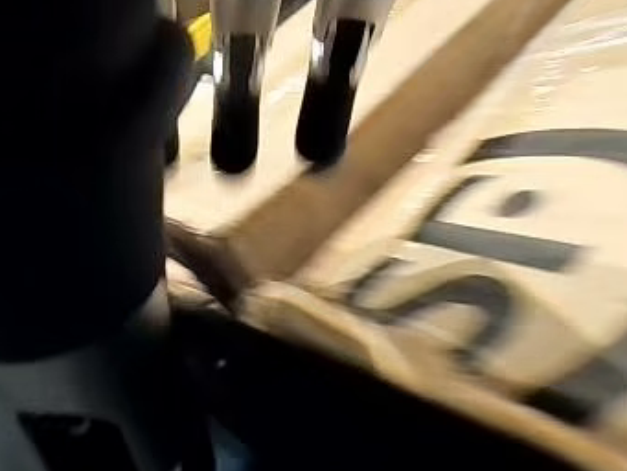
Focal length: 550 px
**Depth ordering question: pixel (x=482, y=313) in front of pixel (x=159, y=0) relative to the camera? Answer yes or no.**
No

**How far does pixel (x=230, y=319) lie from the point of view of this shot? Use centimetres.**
Approximately 13.5 cm

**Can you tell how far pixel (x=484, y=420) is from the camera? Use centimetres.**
Approximately 9.9 cm

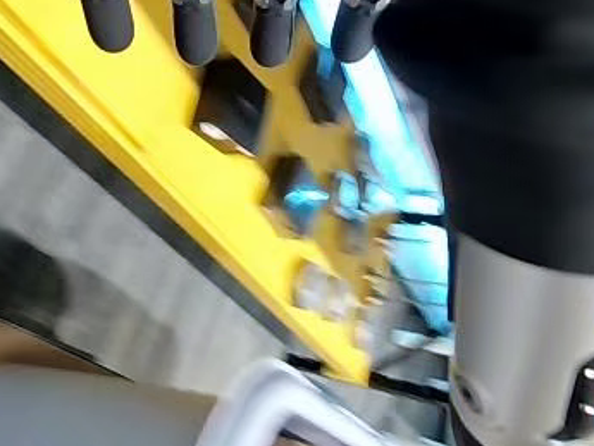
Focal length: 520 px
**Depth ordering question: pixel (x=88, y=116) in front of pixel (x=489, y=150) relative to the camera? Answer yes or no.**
No

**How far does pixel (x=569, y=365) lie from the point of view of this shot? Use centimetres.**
Approximately 9.2 cm

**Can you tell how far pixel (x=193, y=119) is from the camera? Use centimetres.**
Approximately 58.6 cm

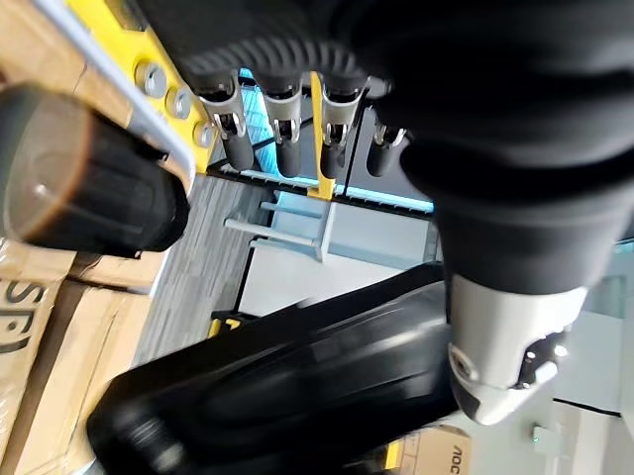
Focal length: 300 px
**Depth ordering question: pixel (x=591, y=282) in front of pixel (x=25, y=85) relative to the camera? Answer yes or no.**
Yes

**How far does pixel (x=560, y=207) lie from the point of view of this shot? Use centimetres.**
Approximately 5.4 cm

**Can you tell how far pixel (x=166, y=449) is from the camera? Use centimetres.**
Approximately 20.9 cm

